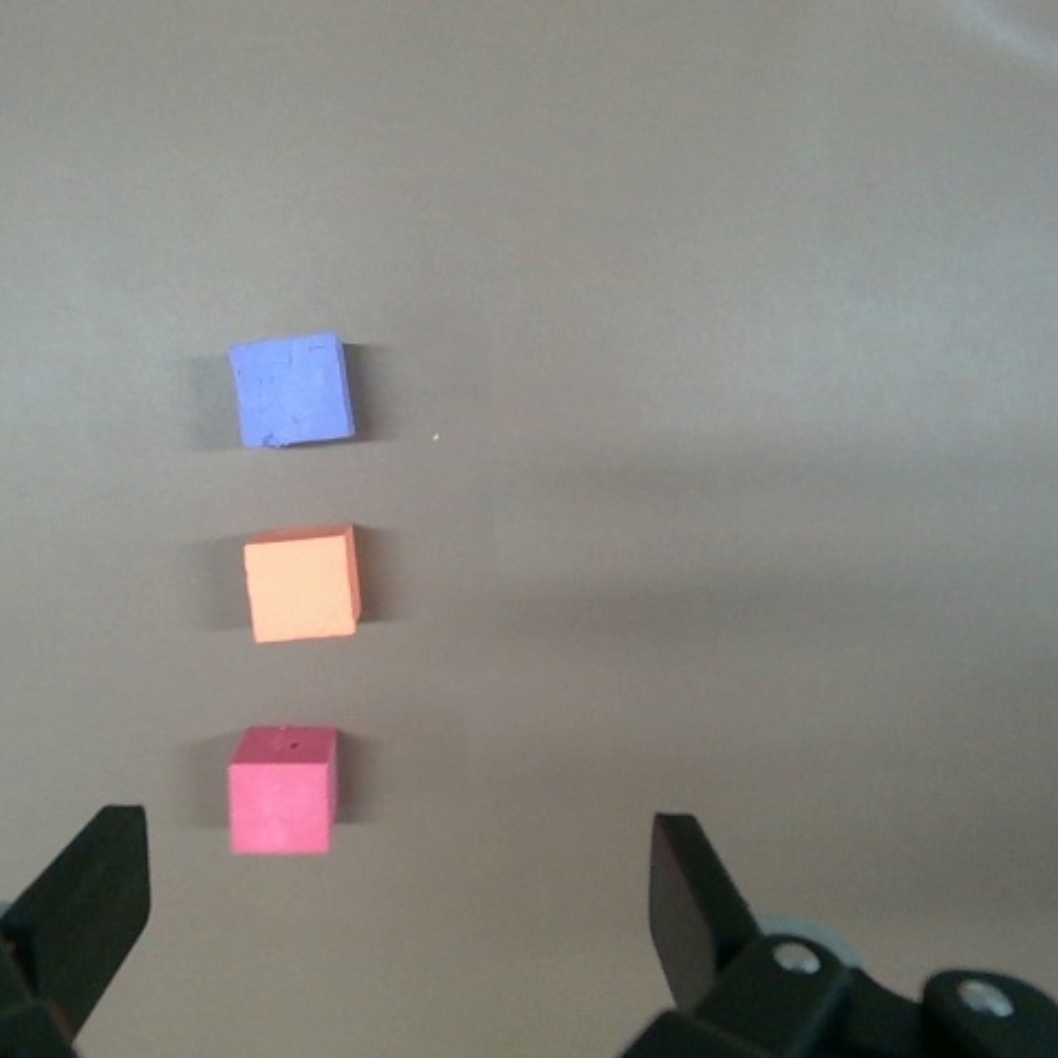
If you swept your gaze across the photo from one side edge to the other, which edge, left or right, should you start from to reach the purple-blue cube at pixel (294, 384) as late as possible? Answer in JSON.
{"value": "right"}
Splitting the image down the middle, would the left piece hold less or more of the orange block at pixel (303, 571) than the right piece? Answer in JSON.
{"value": "more"}
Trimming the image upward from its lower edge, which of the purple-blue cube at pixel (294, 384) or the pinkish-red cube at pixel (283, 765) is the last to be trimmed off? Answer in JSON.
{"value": "the purple-blue cube"}
